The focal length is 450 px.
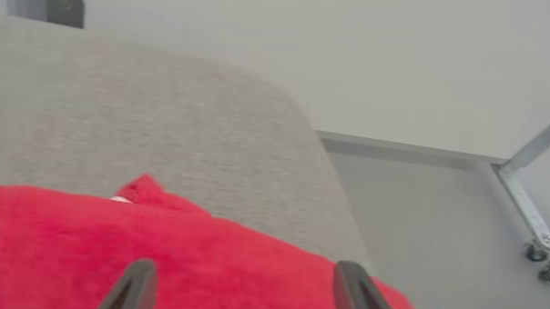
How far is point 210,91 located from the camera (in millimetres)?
350

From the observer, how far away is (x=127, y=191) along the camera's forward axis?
24.1 cm

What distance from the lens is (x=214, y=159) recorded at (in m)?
0.295

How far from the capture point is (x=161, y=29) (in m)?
0.603

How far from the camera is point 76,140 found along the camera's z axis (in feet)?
0.838

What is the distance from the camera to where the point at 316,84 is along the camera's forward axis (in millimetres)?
754

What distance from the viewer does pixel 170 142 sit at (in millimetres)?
290

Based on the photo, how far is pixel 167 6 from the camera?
0.580 meters

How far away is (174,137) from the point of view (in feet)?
0.965

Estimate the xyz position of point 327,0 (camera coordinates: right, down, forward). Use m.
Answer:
(0.070, -0.208, 0.636)

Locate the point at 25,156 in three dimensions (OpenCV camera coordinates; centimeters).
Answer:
(-13.5, 0.1, 23.1)
